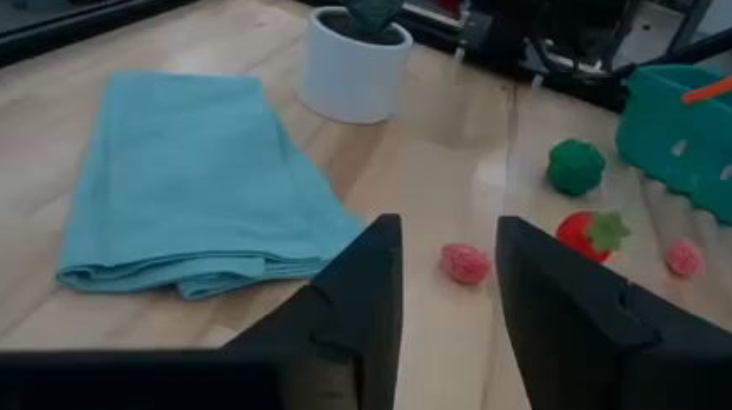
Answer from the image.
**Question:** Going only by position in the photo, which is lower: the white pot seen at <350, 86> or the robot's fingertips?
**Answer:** In the photo, the robot's fingertips appear lower than the white pot seen at <350, 86>.

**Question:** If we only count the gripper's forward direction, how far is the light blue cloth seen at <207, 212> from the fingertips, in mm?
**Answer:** Roughly 183 mm.

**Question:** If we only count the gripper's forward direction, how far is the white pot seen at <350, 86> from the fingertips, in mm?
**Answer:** Roughly 358 mm.

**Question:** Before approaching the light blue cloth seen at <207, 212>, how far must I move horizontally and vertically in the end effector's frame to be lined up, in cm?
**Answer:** To center the light blue cloth seen at <207, 212> on the tool axis, the gripper moves 12.1 cm to the left and 8.3 cm down.

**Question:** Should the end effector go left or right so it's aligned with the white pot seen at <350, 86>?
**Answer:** For the white pot seen at <350, 86>, it's left.

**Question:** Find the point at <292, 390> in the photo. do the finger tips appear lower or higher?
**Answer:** The finger tips are higher in the photo.

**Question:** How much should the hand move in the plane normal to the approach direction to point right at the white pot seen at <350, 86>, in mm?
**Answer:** Aligning the claw with the white pot seen at <350, 86> in gripper coordinates takes 54 mm to the left and 51 mm down.

